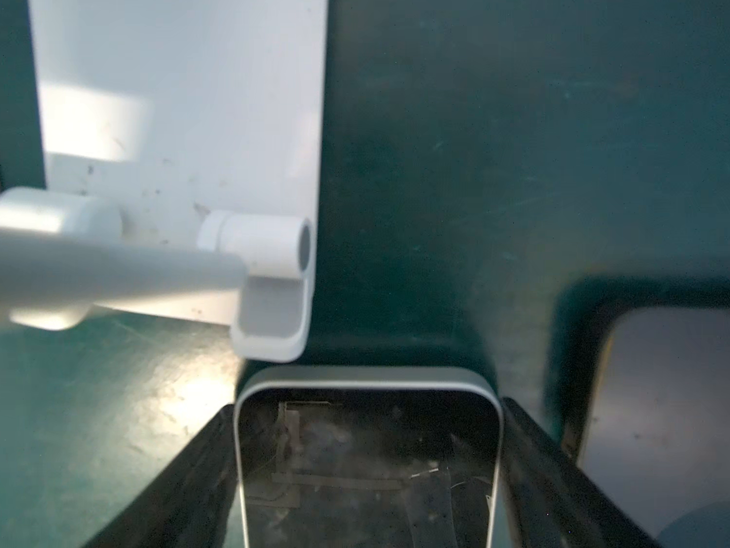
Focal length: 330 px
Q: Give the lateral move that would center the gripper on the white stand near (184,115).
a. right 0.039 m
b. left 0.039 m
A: b
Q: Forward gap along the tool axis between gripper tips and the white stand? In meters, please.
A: 0.018 m
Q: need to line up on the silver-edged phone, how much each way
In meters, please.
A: Right 0.002 m, then down 0.003 m
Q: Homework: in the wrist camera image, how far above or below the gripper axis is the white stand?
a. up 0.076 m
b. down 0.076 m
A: a
